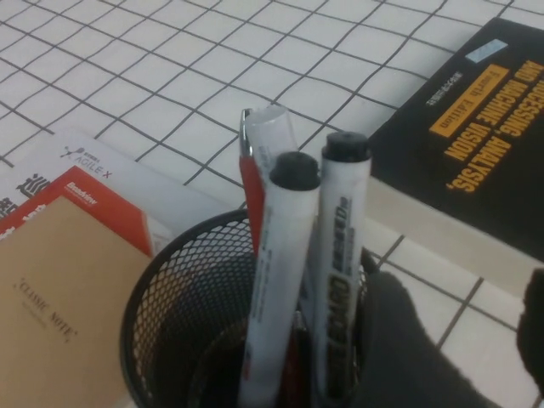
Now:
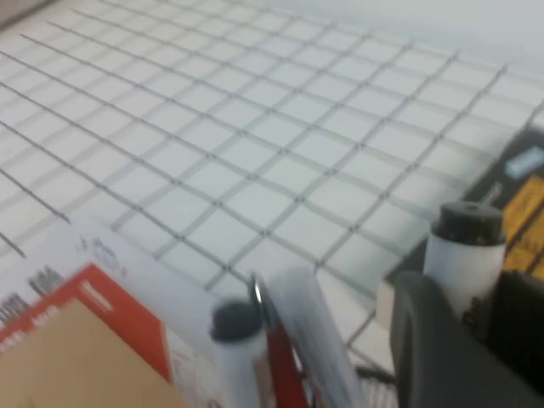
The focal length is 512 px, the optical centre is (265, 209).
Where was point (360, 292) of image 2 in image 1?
hidden
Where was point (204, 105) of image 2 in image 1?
[181, 22]
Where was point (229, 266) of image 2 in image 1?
[206, 164]
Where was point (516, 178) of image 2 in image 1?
[476, 67]
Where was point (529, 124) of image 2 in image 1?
[494, 20]
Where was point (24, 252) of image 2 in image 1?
[11, 162]
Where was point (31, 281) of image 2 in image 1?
[19, 187]
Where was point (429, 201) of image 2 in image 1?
[393, 95]
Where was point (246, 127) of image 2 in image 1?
[223, 41]
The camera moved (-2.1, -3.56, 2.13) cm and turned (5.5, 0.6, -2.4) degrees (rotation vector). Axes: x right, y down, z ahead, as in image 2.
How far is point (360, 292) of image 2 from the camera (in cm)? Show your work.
Match in image 1: hidden, so can't triangulate
Depth by eye ≈ 31.3 cm
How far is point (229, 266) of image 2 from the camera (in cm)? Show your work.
Match in image 1: (206, 164)
Lens distortion: small
Without the rotation = (206, 164) rotated by (-5.5, -0.6, 2.4) degrees = (202, 211)
Shift in y = 211 − 266 = -55 px
Pixels from centre = 211 − 209 = 2 px
Depth = (focal length × move down − pixels from centre × move ahead) ÷ shift = (512 × (-3.56) − 2 × 2.13) ÷ (-55) = (-1822.72 − 4.26) ÷ (-55) = -1826.98 ÷ (-55) = 33.2 cm
